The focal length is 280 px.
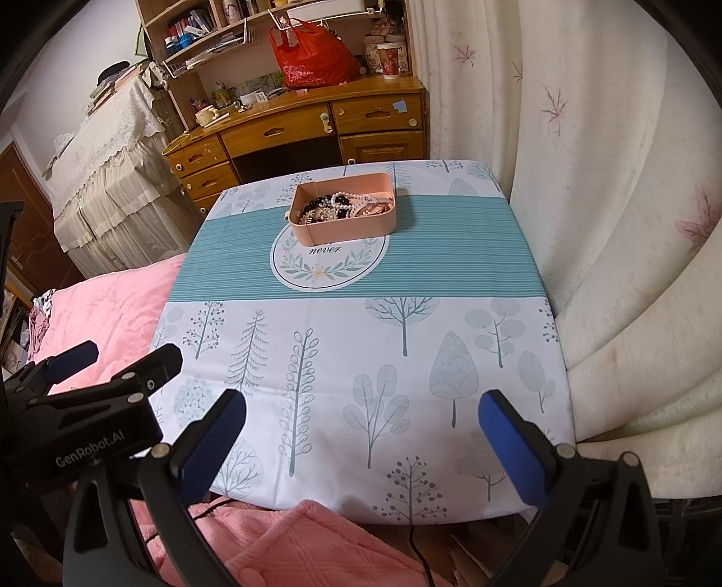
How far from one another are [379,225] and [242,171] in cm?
102.8

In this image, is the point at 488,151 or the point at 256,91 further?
the point at 256,91

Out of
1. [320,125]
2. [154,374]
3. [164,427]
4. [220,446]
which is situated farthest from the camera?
[320,125]

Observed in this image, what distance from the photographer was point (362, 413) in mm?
302

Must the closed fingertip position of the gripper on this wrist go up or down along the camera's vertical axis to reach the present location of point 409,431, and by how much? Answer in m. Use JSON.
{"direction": "down", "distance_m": 0.098}

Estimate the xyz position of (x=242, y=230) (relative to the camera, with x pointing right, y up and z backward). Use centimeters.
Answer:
(-24.6, 16.4, -51.3)

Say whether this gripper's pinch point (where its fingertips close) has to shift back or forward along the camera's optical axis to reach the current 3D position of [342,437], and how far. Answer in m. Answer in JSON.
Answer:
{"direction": "forward", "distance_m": 0.161}

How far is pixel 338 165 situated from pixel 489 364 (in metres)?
1.12

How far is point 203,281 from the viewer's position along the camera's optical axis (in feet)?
1.50

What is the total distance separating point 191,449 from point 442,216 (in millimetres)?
474

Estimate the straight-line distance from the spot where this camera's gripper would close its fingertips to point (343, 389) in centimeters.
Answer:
20.1

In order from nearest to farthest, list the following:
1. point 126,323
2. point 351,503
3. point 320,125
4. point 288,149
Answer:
point 351,503 → point 126,323 → point 320,125 → point 288,149

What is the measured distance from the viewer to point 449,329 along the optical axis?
339 millimetres

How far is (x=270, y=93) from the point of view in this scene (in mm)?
939

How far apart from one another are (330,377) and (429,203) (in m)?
0.35

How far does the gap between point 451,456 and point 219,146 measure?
1.32 m

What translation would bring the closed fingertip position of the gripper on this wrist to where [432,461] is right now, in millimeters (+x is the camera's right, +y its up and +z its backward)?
(76, -128, -132)

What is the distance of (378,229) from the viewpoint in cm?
42.6

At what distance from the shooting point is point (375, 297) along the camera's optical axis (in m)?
0.38

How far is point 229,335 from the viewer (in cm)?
38.4

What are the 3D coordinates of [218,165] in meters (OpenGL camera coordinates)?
(-0.658, 0.664, -1.012)

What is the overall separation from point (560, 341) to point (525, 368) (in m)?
0.07

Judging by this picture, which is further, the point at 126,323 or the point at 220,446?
the point at 126,323

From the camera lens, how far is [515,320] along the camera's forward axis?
32.9cm

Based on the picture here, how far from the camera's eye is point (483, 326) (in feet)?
1.09

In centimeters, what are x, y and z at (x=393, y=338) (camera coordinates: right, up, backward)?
(4.0, -3.5, -34.5)

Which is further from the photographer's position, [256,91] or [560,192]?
[256,91]
